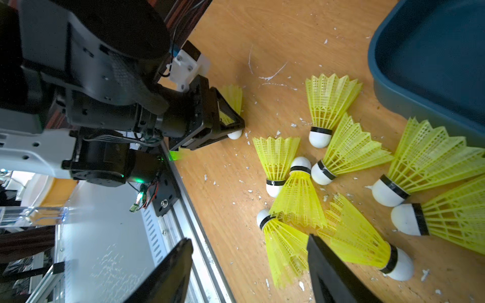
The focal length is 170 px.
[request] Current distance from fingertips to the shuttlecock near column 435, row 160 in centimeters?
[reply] 18.5
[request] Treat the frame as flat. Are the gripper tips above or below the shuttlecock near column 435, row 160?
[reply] below
